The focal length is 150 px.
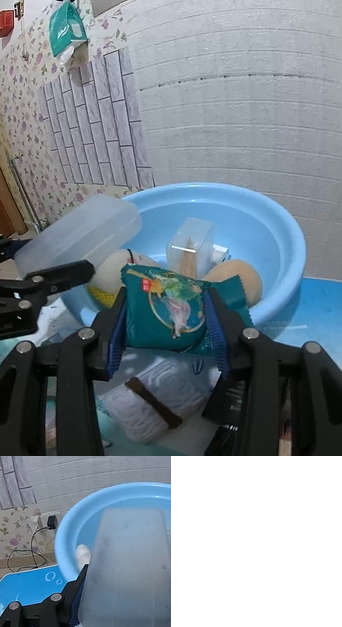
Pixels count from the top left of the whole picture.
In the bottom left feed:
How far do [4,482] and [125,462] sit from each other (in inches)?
23.49

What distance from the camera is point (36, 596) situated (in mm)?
243

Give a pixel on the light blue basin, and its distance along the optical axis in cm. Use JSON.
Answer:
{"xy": [119, 489], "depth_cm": 26.3}

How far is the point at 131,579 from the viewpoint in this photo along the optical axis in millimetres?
90

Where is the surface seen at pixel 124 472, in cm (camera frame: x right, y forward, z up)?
(16.3, 62.7, 31.5)

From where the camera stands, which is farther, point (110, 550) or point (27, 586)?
point (27, 586)

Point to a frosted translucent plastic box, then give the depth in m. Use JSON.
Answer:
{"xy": [129, 555], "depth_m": 0.102}

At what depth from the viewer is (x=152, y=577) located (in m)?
0.088

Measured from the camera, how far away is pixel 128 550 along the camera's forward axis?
10.5 cm

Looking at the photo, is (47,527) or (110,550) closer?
(110,550)

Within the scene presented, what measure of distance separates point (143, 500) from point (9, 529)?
2.691ft

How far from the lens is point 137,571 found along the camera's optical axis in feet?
0.304

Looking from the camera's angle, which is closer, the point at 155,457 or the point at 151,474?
the point at 155,457

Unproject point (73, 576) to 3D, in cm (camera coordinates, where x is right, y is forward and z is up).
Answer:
(-1.2, 14.0, -3.2)

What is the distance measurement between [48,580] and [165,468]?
2.286 feet

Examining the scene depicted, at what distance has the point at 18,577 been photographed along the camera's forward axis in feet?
0.918

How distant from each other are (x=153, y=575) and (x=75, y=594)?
50 mm

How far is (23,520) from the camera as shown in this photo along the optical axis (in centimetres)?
80.6

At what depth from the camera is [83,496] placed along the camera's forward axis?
28.17 inches
